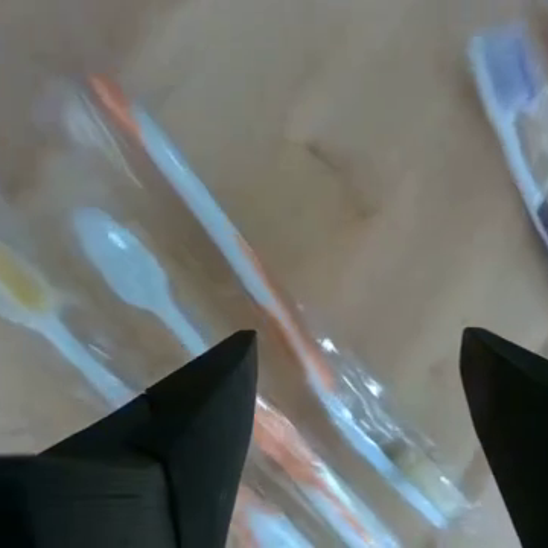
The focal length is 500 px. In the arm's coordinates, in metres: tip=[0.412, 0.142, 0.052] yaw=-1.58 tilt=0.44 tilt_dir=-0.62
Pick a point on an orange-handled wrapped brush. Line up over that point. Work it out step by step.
Orange-handled wrapped brush: pixel (280, 312)
Going straight down, the gripper lands at: (310, 325)
Gap right in the image: about -0.010 m
Gap up in the image: about 0.004 m
Image right, in the arm's axes = (cos(yaw), sin(yaw)) = (cos(-1.58), sin(-1.58)) = (-0.009, -1.000)
Image up, in the arm's axes = (-sin(yaw), cos(yaw)) = (1.000, -0.009)
Move = gap right * image right + gap up * image up = -0.010 * (-0.009, -1.000) + 0.004 * (1.000, -0.009) = (0.004, 0.010) m
Target = tip + move = (0.412, 0.142) + (0.004, 0.010) = (0.416, 0.152) m
Distance to move = sqrt(0.004^2 + 0.010^2) = 0.011 m
Lined up before the move (within 0.02 m)? 0.011 < 0.02, so yes
